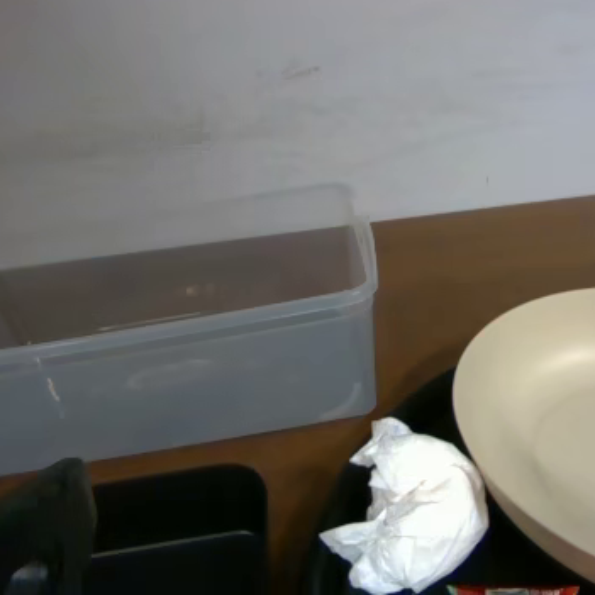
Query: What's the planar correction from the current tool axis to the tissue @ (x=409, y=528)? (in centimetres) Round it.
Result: About 2 cm right and 13 cm down.
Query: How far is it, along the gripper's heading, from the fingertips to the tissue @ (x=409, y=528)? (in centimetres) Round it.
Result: Around 10 cm forward.
